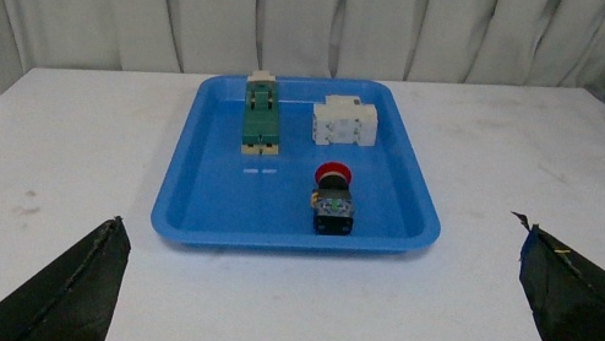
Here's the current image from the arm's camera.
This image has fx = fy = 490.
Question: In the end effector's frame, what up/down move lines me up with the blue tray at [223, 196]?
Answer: 25.5 centimeters down

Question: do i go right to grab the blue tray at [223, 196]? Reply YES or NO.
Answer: NO

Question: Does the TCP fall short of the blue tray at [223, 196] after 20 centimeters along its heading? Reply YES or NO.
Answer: YES

